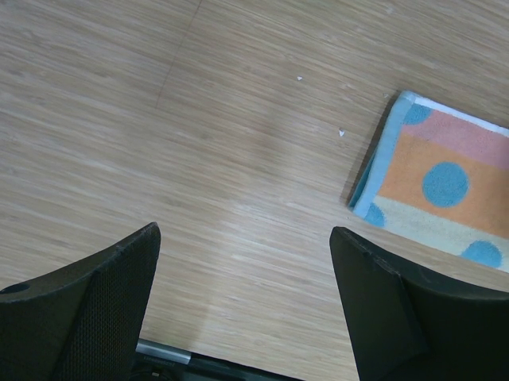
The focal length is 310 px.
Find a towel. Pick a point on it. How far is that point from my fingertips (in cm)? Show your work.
Where the fingertips would meet: at (248, 230), depth: about 14.9 cm
Towel: at (433, 184), depth: about 30.4 cm
Forward = object depth - fingertip depth = 30.4 - 14.9 = 15.5 cm
Right of the fingertips: about 17.8 cm
Down from the fingertips: about -2.6 cm
Total distance = sqrt(forward^2 + right^2 + down^2) = sqrt(15.5^2 + 17.8^2 + (-2.6)^2) = 23.7 cm
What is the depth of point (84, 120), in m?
0.275
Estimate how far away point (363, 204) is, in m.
0.287
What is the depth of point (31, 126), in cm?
27.3
